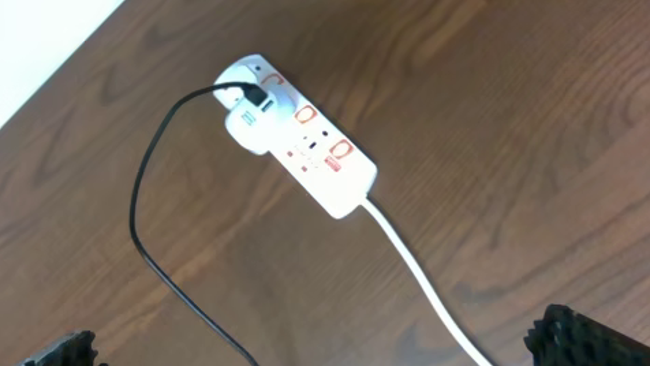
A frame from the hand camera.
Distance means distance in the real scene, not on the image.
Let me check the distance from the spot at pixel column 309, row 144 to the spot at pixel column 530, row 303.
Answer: I'd say 24.9 cm.
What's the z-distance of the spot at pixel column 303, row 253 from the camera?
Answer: Approximately 44.8 cm.
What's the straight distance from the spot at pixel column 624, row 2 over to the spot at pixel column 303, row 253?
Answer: Somewhere around 38.5 cm.
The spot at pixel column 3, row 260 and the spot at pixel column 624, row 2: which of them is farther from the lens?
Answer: Farther: the spot at pixel column 3, row 260
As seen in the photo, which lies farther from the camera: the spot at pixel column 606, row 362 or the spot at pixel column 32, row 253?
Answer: The spot at pixel column 32, row 253 is the more distant one.
